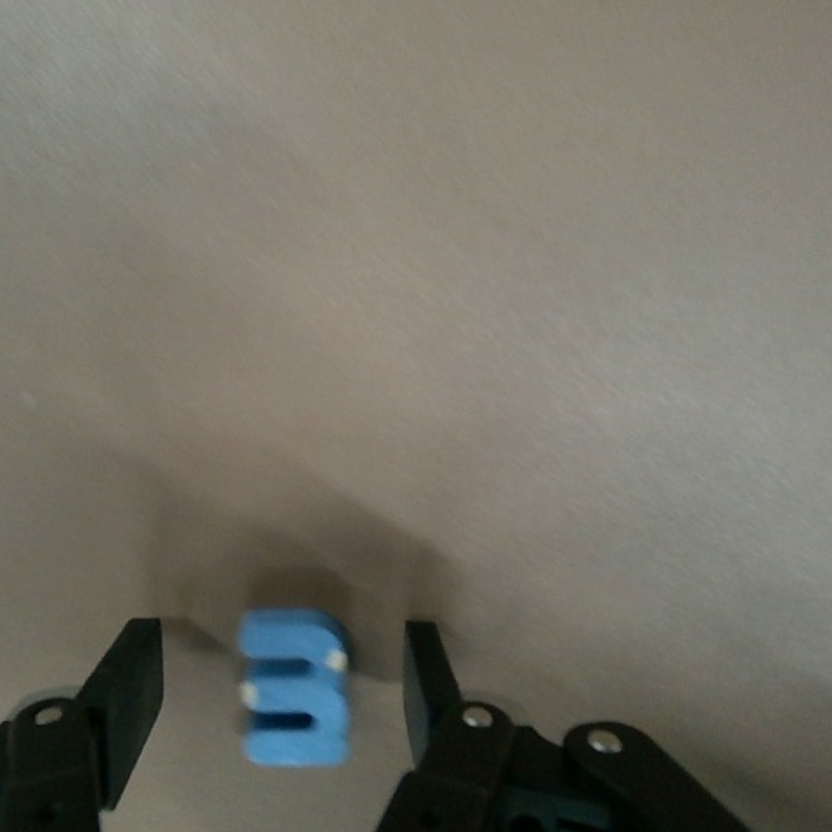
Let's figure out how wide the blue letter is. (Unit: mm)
23 millimetres
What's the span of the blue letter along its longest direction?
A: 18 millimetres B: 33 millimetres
B
